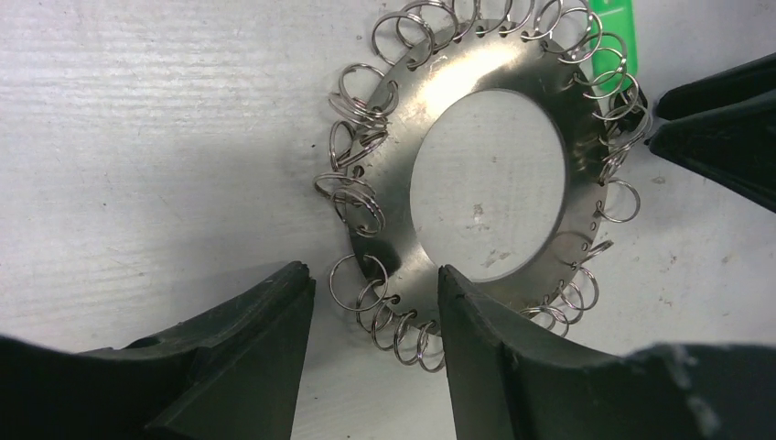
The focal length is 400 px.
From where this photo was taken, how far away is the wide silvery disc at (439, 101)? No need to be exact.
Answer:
16 cm
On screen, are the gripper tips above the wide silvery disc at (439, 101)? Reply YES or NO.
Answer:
NO
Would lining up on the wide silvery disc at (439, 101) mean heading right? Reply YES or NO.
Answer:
YES
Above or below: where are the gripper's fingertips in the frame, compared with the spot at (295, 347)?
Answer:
above
